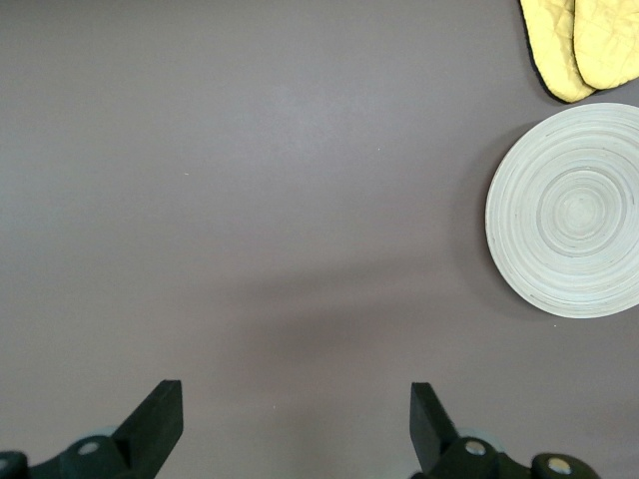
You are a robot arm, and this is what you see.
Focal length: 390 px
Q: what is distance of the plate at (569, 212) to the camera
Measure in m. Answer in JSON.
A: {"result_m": 0.55}
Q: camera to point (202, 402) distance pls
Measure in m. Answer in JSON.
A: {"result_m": 0.61}
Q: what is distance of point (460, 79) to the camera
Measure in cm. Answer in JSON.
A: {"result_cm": 54}
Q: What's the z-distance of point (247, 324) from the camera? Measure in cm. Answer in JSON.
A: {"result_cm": 59}
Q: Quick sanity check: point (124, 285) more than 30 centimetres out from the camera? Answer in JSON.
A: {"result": true}
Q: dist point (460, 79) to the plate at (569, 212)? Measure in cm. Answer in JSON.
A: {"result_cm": 25}
